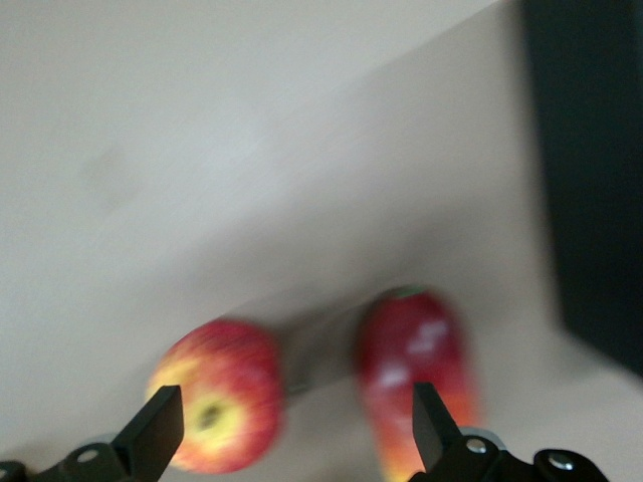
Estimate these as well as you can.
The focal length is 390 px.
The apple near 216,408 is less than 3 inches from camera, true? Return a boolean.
false
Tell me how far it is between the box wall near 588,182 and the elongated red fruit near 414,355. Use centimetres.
12.6 centimetres
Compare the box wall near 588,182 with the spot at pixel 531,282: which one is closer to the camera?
the box wall near 588,182
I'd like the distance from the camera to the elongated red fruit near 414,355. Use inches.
7.7 inches
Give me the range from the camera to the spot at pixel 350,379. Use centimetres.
24.9 centimetres
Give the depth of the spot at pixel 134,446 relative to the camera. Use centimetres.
11.4 centimetres
